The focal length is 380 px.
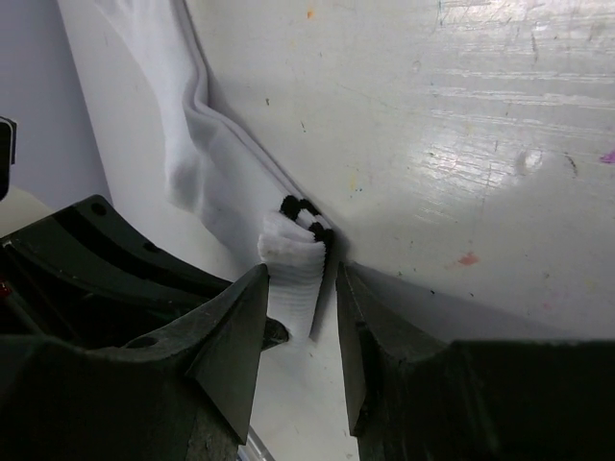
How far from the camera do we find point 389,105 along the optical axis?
0.109 meters

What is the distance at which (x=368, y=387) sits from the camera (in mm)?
70

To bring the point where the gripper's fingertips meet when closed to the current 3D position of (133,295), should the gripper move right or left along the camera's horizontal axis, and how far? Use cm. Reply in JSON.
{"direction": "left", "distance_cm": 7.6}

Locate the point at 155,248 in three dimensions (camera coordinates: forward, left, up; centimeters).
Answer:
(19.9, 8.5, -1.0)

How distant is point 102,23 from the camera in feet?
1.107

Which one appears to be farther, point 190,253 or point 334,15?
point 190,253

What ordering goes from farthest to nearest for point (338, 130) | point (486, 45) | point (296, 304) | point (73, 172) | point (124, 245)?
point (73, 172)
point (124, 245)
point (296, 304)
point (338, 130)
point (486, 45)

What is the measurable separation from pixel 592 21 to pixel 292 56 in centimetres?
9.4

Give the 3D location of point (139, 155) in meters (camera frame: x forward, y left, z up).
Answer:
(0.366, 0.171, 0.072)

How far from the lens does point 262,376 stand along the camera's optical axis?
26.6cm

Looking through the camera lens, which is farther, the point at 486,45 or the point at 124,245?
the point at 124,245

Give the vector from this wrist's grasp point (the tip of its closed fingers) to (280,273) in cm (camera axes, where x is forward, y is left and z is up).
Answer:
(0.6, 0.9, 0.0)

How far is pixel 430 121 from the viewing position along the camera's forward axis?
10.0 cm

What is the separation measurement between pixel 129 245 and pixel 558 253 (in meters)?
0.183

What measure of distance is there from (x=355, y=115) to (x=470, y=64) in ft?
0.135

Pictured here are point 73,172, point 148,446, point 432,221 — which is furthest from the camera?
point 73,172

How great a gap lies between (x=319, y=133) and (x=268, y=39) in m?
0.044

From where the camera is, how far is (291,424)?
0.819 ft

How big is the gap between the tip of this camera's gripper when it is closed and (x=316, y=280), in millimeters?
9

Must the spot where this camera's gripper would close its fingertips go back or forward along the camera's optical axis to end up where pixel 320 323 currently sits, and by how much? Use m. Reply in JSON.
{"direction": "forward", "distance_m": 0.030}

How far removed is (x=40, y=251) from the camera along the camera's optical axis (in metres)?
0.158

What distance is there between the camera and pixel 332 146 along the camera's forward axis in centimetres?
13.5

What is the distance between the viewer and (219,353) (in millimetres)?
83

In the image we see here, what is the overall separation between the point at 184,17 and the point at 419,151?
0.158 meters

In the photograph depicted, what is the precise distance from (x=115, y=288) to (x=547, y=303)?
16.3 centimetres

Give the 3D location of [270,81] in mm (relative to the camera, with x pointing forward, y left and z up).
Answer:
(153, 18, 60)
